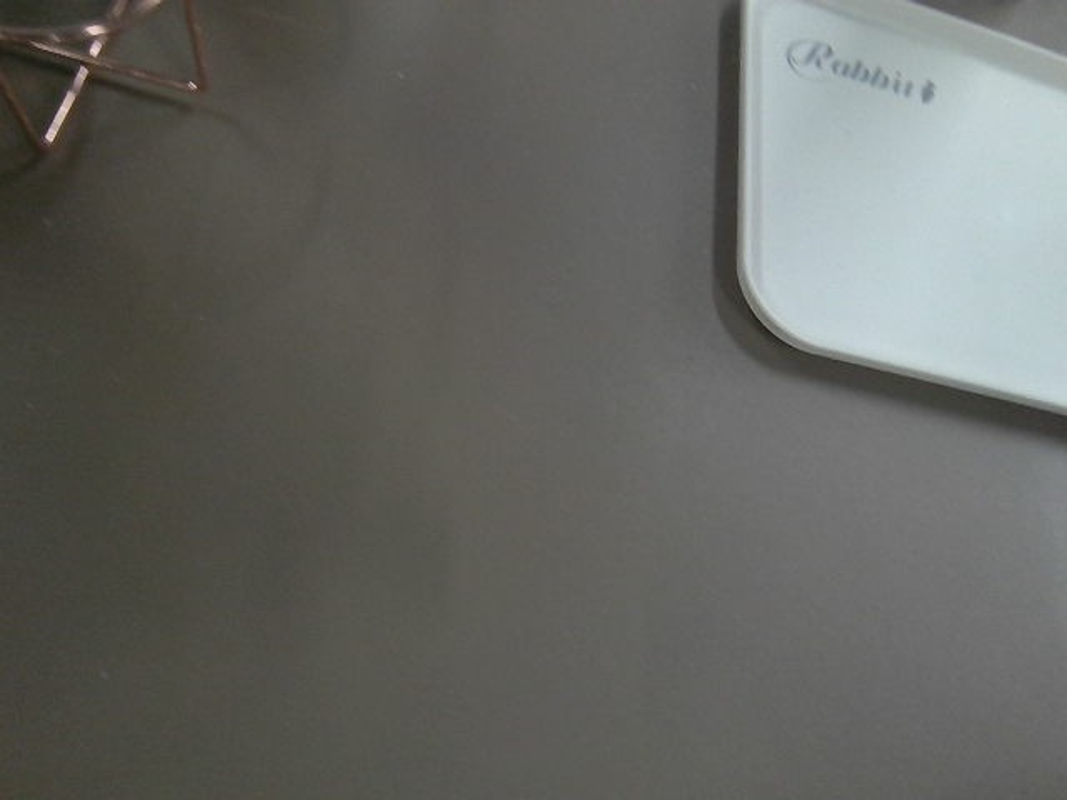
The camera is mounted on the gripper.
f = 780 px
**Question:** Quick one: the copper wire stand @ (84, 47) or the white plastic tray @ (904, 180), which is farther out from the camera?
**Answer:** the white plastic tray

